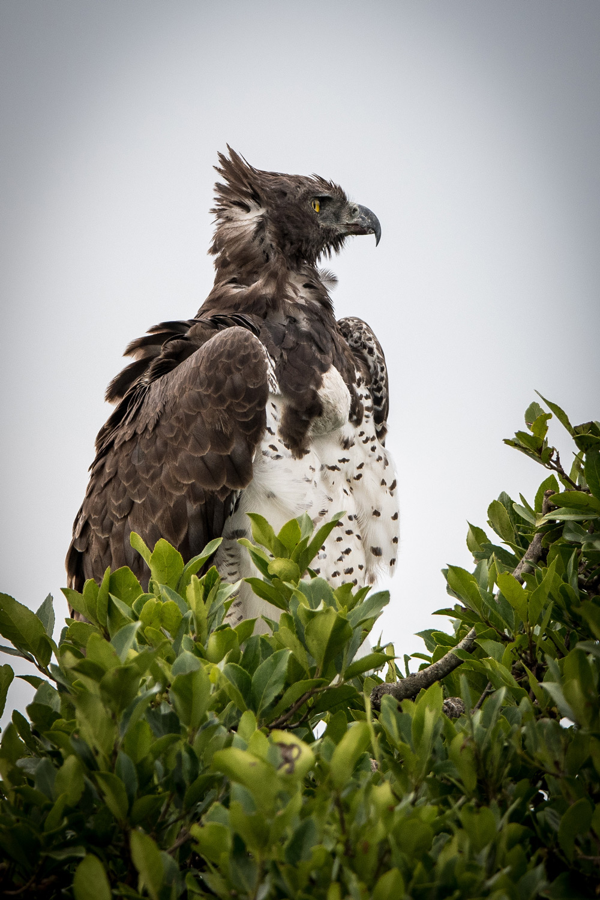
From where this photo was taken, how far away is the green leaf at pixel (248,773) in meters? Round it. 1.00 m
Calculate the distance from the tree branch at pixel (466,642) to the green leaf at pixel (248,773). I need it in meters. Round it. 0.33 m
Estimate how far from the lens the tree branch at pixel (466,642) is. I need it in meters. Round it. 1.25 m
